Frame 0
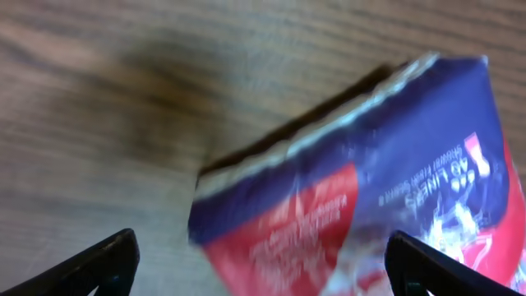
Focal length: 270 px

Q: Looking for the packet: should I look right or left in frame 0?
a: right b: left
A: a
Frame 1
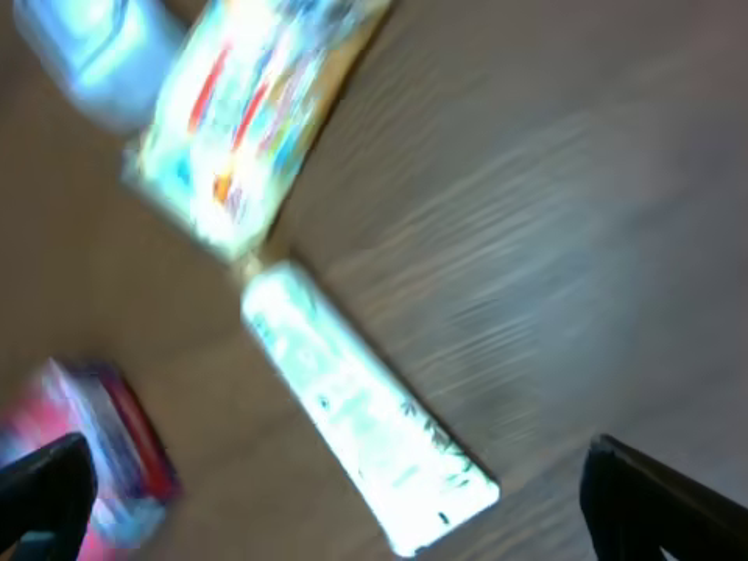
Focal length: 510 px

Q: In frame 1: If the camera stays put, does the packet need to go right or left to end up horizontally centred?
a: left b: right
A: b
